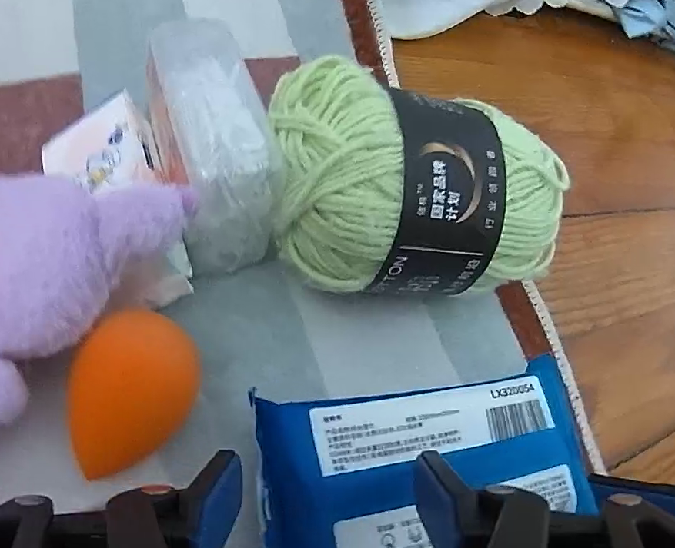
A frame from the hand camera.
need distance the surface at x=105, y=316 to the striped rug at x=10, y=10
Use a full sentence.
The surface at x=105, y=316 and the striped rug at x=10, y=10 sit about 21.8 cm from each other.

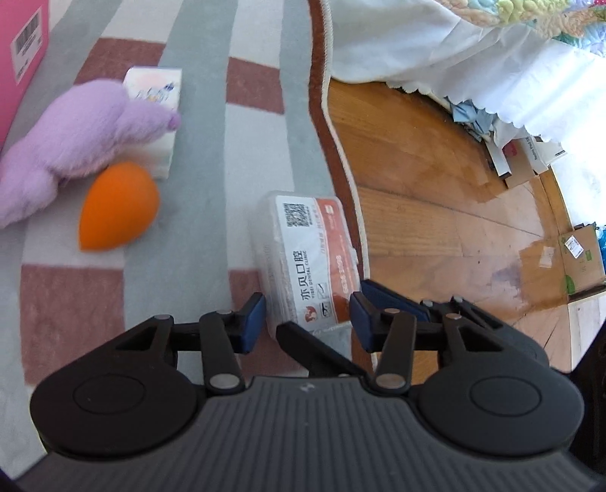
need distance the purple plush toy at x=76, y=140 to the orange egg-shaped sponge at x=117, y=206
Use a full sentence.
The purple plush toy at x=76, y=140 and the orange egg-shaped sponge at x=117, y=206 sit about 4.0 cm from each other.

